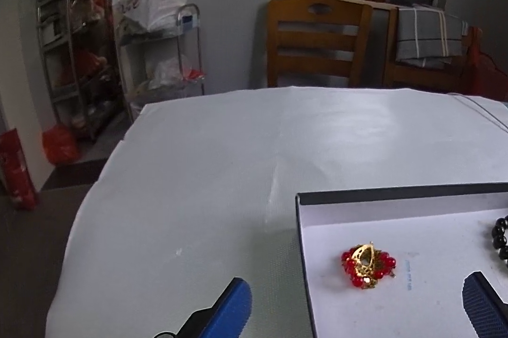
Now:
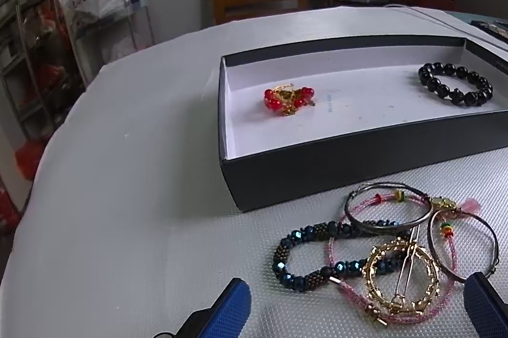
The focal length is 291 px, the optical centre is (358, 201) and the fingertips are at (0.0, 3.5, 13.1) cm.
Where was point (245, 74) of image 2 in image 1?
[319, 214]
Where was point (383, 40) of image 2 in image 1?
[461, 189]
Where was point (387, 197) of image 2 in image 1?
out of view
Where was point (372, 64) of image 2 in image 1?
[447, 210]
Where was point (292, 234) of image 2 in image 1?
out of view
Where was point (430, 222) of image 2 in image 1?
out of view
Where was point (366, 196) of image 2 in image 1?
out of view
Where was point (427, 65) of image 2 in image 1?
[501, 220]
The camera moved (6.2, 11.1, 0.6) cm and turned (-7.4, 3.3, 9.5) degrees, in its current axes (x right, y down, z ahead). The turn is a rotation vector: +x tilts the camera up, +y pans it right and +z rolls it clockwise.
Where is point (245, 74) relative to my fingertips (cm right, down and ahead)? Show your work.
In image 1: (319, 214)
Lens distortion: too large to triangulate
Estimated depth ≈ 25.3 cm
Right of the camera ≈ -11.2 cm
Down from the camera ≈ -12.5 cm
Offset = (right, down, depth) - fingertips = (-11.2, -12.5, 25.3) - (0.0, 3.5, 13.1) = (-11.2, -16.0, 12.2) cm
Between the fingers? no
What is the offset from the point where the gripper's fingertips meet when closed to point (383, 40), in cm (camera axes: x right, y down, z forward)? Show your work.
In image 1: (461, 189)
Lens distortion: too large to triangulate
Estimated depth ≈ 28.6 cm
Right of the camera ≈ 2.7 cm
Down from the camera ≈ -17.7 cm
Offset = (right, down, depth) - fingertips = (2.7, -17.7, 28.6) - (0.0, 3.5, 13.1) = (2.7, -21.2, 15.5) cm
Between the fingers? no
